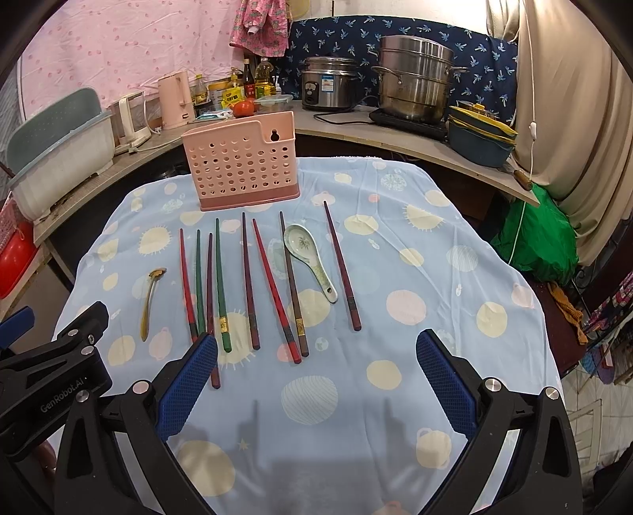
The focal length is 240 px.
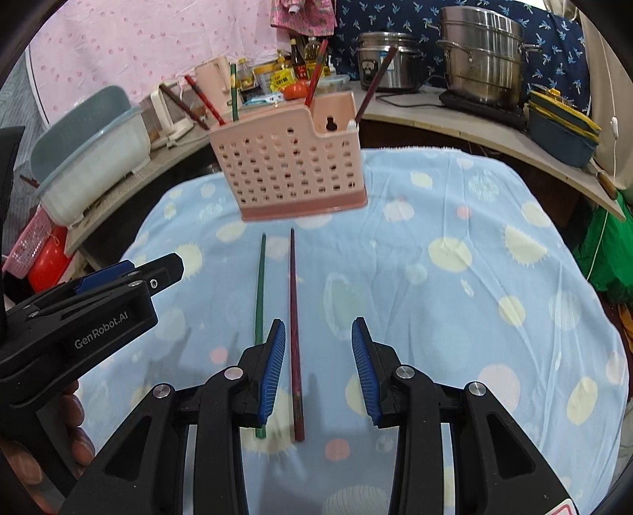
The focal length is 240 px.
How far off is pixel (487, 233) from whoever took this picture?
0.240 metres.
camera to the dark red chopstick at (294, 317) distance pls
0.227 metres.
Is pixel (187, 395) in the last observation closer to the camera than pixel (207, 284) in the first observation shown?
Yes.
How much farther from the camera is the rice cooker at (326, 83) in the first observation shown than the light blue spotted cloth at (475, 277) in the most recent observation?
0.584 metres.
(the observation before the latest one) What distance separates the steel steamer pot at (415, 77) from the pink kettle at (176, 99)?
0.888 metres.
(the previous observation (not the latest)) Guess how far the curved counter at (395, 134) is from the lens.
0.691 metres.
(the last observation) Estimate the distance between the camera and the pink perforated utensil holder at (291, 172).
0.283 metres.
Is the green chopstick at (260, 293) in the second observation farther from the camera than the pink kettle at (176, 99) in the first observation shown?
No.
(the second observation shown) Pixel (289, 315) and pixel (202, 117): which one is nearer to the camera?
Pixel (289, 315).
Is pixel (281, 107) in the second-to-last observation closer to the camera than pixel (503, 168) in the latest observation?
No.
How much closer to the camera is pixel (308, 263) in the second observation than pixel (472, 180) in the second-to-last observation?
0.363 metres.
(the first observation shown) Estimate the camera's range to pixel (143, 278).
0.289 metres.
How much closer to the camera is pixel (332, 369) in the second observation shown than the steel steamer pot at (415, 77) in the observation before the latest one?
0.379 metres.
